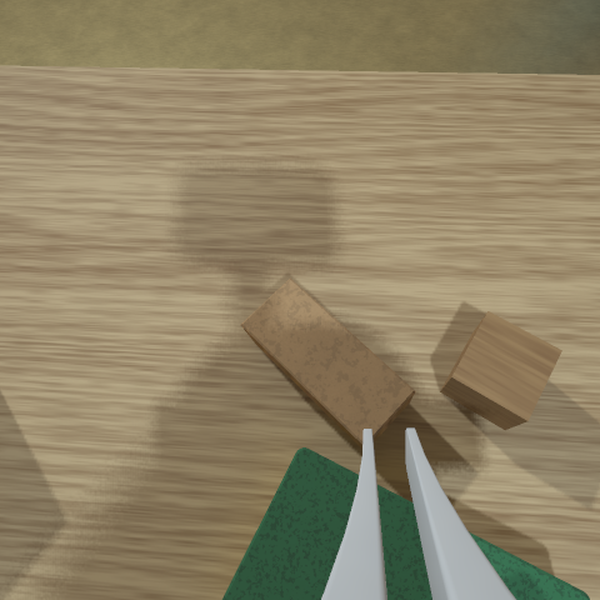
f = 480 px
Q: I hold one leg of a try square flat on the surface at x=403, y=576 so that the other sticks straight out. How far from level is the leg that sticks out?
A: ~90°
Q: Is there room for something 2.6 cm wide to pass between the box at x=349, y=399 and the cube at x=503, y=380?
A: nope
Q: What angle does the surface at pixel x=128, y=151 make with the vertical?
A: ~90°
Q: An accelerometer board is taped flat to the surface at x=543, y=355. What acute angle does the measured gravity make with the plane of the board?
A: ~90°
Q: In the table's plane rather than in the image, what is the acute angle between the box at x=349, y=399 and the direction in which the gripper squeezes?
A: ~44°
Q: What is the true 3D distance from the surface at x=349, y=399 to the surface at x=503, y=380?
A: ~6.1 cm
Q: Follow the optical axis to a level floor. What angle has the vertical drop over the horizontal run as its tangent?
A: ~68°
